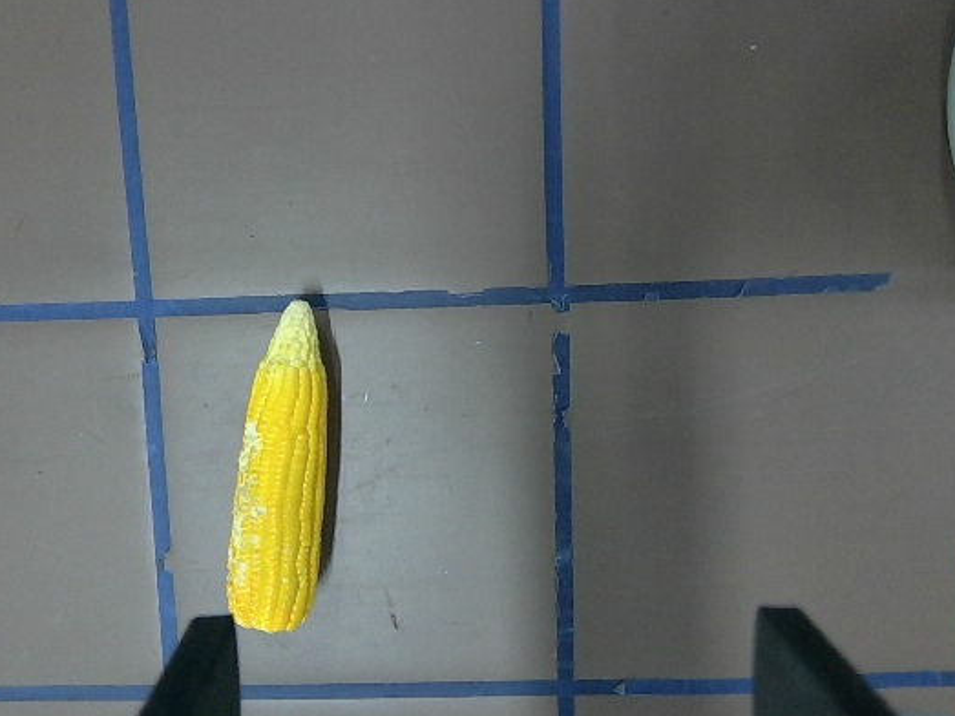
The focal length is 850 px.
**Question:** Across, is the corn bigger than 100mm? Yes or no?
**Answer:** no

**Question:** The corn — real length, in mm?
**Answer:** ~181mm

**Question:** Depth reading at the corn, in mm?
**Answer:** ~458mm

